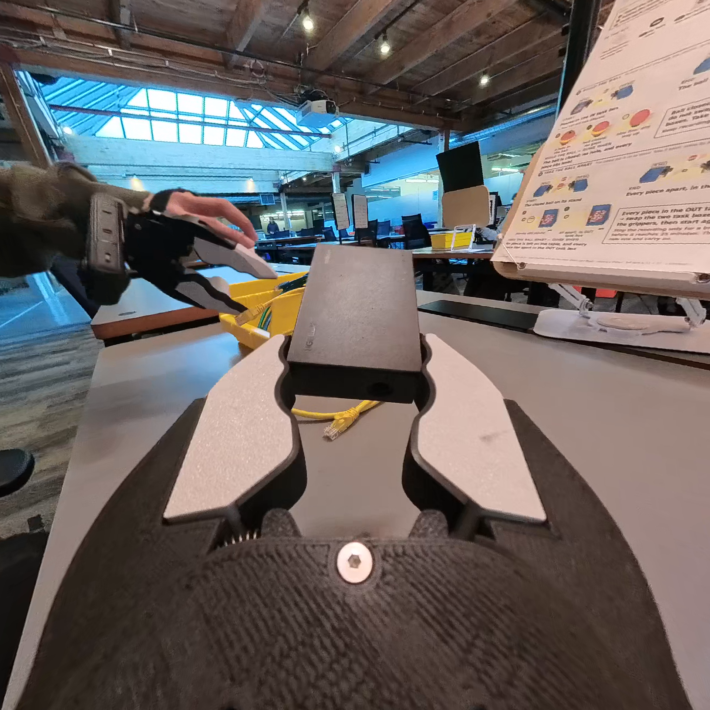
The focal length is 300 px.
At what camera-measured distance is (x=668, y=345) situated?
38.6 centimetres

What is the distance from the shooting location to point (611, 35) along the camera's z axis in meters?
0.443

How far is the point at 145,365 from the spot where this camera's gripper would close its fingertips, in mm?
473

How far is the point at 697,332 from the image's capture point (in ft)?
1.363

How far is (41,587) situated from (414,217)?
4.793 metres

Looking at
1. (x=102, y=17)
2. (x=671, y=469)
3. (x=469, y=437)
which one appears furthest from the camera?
(x=102, y=17)

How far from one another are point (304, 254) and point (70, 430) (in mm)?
3038

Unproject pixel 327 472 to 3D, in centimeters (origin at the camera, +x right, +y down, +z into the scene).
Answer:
(-2.1, 9.2, 23.4)

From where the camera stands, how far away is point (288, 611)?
0.045 metres

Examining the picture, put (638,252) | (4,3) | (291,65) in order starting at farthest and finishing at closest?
(291,65)
(4,3)
(638,252)

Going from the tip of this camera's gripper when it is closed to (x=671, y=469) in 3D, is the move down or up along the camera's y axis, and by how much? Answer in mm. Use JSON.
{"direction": "down", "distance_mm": 89}

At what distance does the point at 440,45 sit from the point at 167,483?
238.92 inches

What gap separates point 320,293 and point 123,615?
0.381ft

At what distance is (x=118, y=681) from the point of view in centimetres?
3.8

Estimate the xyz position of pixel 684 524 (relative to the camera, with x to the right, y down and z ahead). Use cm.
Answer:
(19.2, 9.9, 17.4)

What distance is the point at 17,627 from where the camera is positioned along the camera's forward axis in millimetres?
172

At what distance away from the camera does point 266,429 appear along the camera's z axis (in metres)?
0.080

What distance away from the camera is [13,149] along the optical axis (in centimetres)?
469.3

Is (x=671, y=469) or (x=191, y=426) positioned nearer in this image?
(x=191, y=426)

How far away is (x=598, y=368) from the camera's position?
1.163 ft

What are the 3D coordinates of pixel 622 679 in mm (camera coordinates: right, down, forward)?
(35, 43, 39)

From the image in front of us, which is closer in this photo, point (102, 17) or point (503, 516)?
point (503, 516)

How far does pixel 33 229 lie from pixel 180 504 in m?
0.431

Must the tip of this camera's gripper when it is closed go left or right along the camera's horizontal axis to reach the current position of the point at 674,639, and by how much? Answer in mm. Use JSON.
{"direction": "right", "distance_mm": 137}

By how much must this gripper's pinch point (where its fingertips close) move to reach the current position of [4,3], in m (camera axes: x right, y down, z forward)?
(-3.523, -3.519, 2.847)

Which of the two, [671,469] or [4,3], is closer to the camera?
[671,469]

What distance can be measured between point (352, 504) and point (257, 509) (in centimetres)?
15.7
